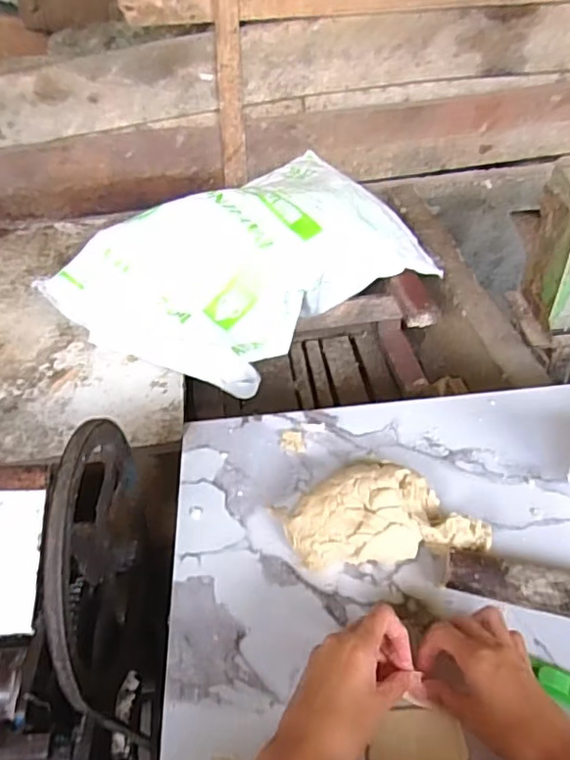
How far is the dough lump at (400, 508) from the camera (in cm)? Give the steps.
Endpoints: (287, 538), (487, 524)
Physical size: about 18.7 cm
Size in the image = sqrt((487 - 287)^2 + (538 - 524)^2) = 200 px
Focal length: about 600 px
Distance = focal length * physical size / size in the image = 600 * 18.7 / 200 = 56.1 cm
